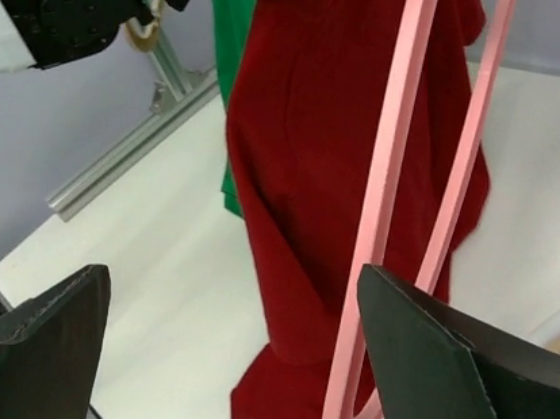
> What depth does the camera see point <460, 270> at? (Unit: cm)
57.5
> Can you see the red t-shirt? Reply YES or NO.
YES.
> Who is nearer to the camera, point <279, 243> or point <405, 270>?
point <279, 243>
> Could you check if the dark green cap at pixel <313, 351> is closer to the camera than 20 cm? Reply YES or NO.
Dark green cap not found.
